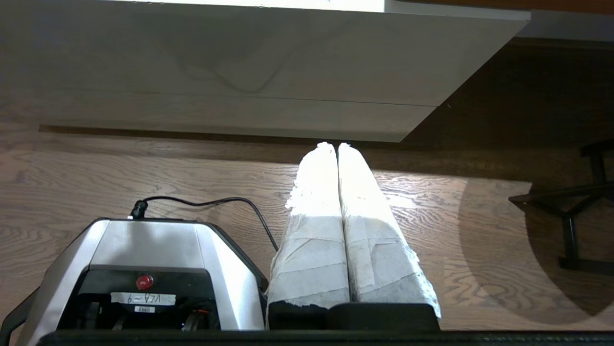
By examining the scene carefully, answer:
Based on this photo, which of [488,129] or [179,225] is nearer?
[179,225]

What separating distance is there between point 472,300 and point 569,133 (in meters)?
0.589

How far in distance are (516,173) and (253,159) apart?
2.573 feet

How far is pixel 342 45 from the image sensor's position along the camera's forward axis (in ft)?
1.354

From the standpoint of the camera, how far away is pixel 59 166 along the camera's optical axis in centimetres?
92.5

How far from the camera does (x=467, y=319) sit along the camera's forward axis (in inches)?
32.64

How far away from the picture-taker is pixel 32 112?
2.515 feet

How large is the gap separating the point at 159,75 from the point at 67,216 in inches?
25.62

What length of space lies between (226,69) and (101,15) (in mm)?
174

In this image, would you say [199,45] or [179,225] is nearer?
[199,45]

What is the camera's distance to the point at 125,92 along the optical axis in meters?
0.610

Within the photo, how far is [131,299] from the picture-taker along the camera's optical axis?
0.616 metres

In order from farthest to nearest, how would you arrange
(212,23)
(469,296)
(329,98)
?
(469,296), (329,98), (212,23)

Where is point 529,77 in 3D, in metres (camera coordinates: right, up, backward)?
(0.702, 0.301, -0.956)

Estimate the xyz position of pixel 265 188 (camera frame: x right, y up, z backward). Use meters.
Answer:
(-0.121, -0.046, -0.905)

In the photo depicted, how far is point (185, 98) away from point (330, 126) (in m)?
0.328

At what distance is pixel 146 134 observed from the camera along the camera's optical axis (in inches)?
37.04

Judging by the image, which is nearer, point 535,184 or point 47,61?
point 47,61

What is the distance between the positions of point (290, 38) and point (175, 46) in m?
0.170

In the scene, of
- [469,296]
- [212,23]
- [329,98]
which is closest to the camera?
[212,23]

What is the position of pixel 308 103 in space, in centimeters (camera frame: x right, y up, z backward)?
(0.3, 13.8, -61.3)

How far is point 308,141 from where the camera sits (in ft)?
3.056

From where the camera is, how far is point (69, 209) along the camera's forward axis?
0.900 m
